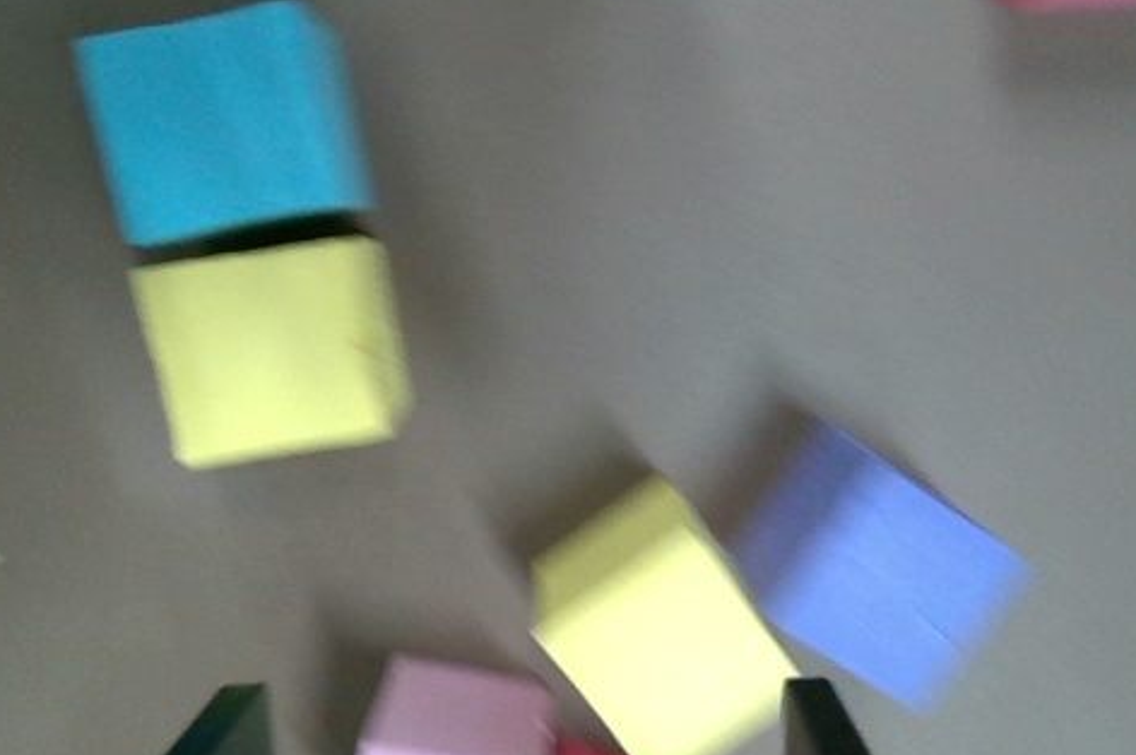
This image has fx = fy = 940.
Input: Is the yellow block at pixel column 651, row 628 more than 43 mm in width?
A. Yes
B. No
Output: A.
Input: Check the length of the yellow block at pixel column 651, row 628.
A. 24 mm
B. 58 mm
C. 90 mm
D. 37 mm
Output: C.
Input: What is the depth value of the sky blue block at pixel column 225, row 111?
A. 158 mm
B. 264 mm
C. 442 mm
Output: B.
